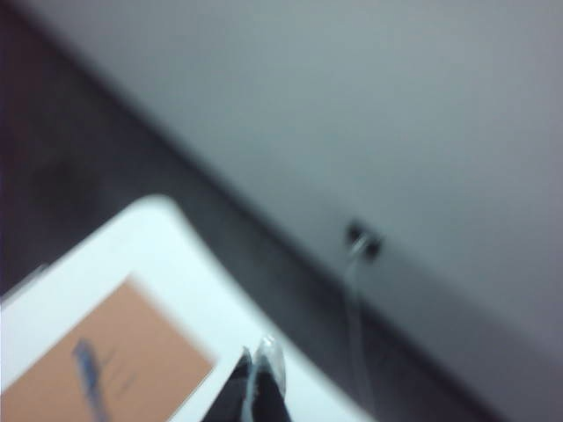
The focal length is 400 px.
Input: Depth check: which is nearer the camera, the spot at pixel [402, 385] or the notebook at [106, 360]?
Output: The notebook at [106, 360] is in front.
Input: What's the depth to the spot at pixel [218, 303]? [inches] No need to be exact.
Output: 21 in, roughly.
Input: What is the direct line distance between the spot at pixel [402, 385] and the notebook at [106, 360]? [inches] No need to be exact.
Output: Approximately 33 in.
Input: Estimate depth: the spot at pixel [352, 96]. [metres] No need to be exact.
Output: Close to 0.66 m.
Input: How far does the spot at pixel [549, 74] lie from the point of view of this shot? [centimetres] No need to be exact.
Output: Somewhere near 42 cm.
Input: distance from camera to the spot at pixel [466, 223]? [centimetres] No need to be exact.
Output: Approximately 65 cm.
